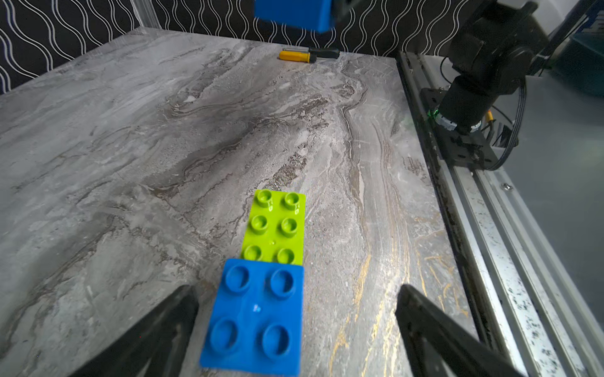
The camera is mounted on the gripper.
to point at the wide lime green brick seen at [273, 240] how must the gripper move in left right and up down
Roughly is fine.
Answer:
Left by 13 millimeters / up by 11 millimeters
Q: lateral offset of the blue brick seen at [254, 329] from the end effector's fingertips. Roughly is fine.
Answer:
Left by 15 millimeters
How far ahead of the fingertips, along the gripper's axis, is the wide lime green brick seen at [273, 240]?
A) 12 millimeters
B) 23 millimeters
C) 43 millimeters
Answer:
B
